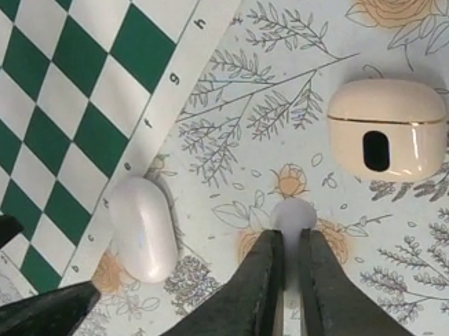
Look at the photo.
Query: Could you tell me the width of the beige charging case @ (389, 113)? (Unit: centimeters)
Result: Around 5.1 cm, I'd say.
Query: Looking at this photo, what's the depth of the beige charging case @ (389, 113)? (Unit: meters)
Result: 0.250 m or so.
